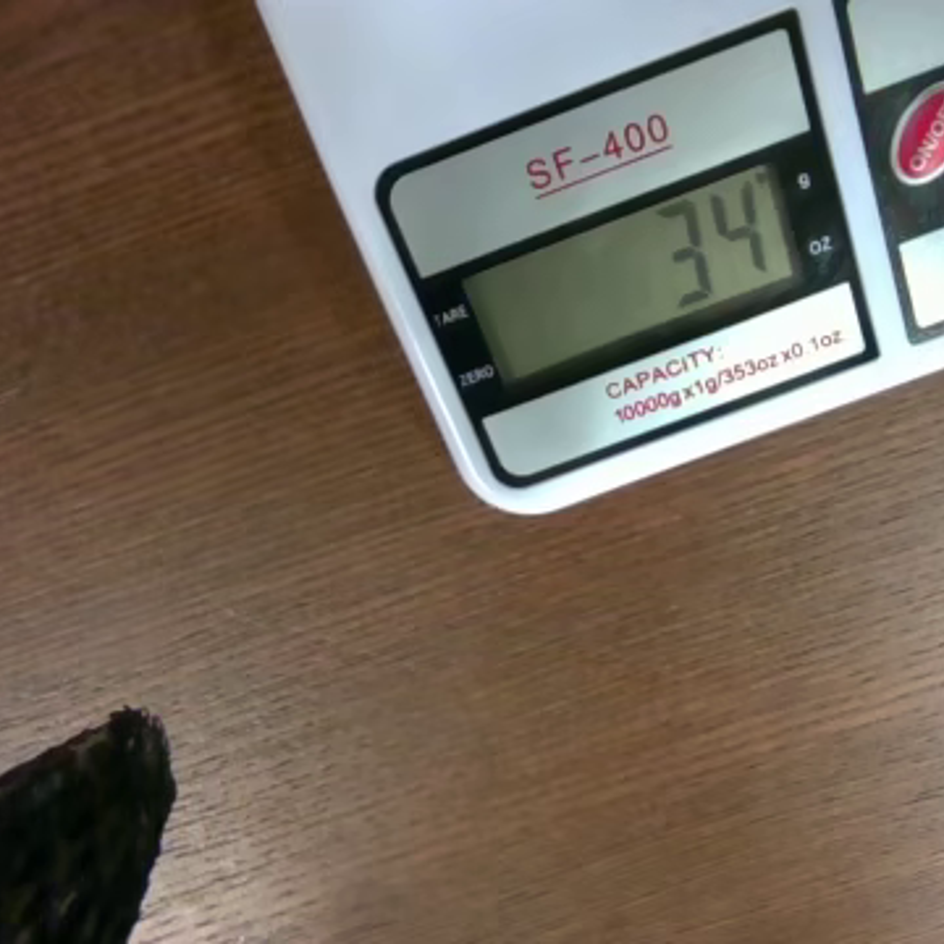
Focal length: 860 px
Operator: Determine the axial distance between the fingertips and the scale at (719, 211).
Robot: 7.0 centimeters.
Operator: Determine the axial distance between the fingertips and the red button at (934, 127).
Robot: 7.3 centimeters.
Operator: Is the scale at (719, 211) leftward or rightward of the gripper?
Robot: Right.
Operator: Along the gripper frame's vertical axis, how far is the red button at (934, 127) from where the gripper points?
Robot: Up by 6.3 centimeters.
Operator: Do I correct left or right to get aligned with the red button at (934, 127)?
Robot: Right.
